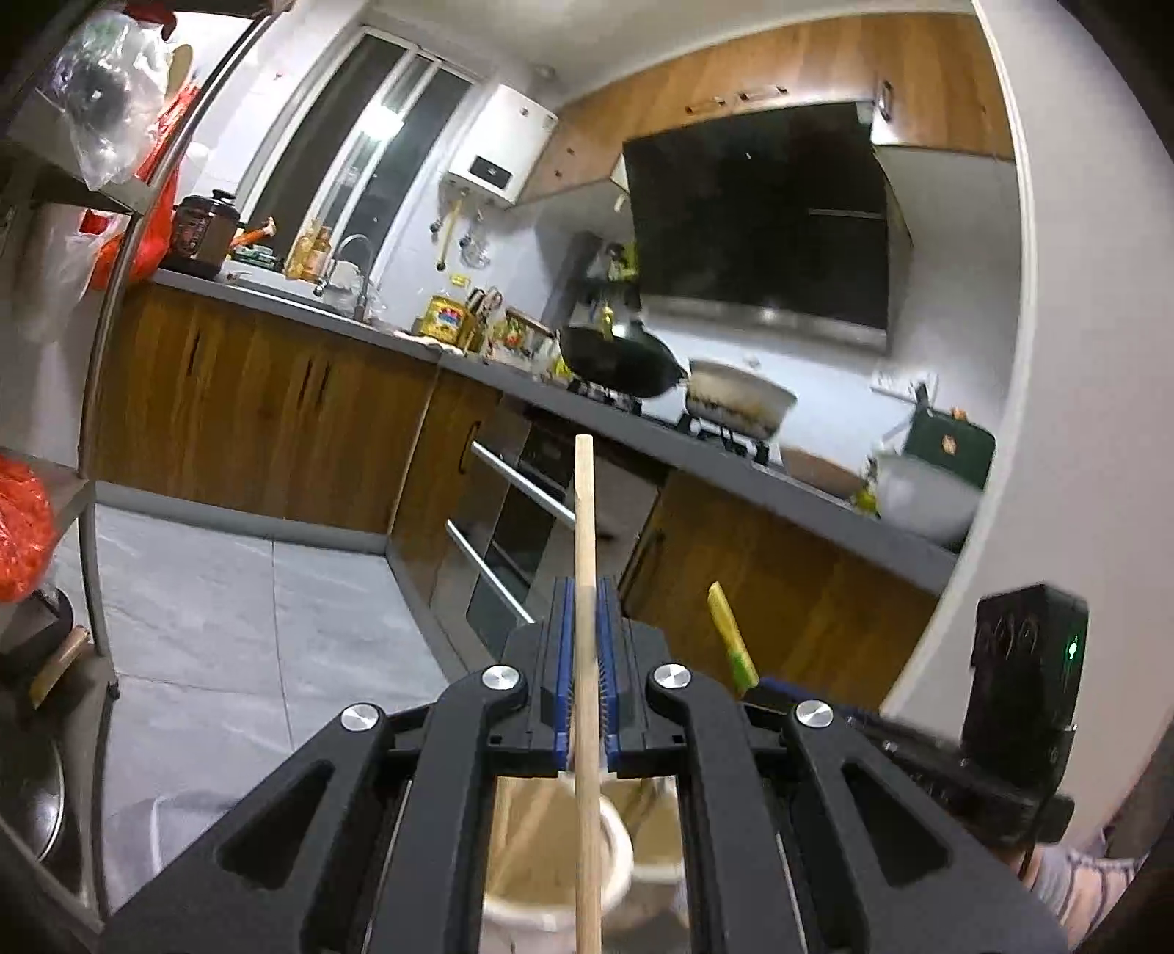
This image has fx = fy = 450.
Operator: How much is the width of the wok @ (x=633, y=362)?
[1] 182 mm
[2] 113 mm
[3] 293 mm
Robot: [1]
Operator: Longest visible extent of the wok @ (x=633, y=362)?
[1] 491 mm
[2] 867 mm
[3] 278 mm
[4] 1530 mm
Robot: [3]
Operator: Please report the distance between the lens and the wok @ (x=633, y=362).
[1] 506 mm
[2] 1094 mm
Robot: [2]
